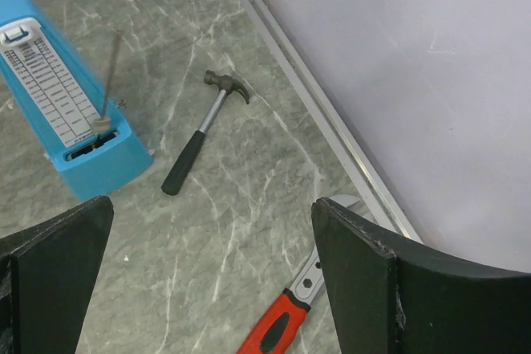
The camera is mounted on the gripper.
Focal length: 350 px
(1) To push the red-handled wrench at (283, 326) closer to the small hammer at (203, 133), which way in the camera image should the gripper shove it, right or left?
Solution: left
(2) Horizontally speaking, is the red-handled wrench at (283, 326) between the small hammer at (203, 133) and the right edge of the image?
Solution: yes
